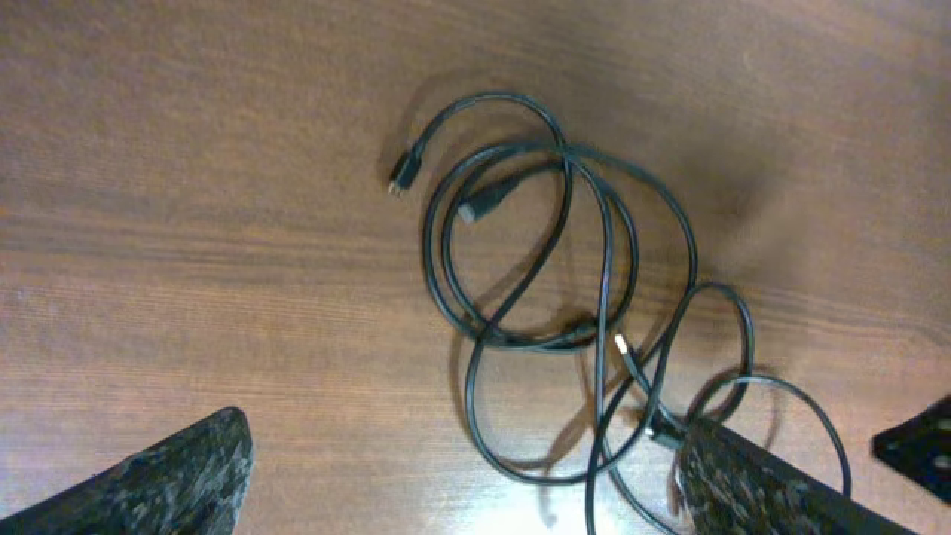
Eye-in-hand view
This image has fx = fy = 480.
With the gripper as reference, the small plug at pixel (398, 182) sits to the left.
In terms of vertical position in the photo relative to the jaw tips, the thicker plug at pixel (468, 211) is further up.
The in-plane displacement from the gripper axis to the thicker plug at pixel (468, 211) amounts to 0.5 cm left and 3.2 cm down.
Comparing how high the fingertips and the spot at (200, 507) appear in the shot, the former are higher.
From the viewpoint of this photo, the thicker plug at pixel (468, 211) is 31.3 cm away.
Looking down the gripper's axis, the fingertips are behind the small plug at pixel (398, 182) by 22.0 cm.
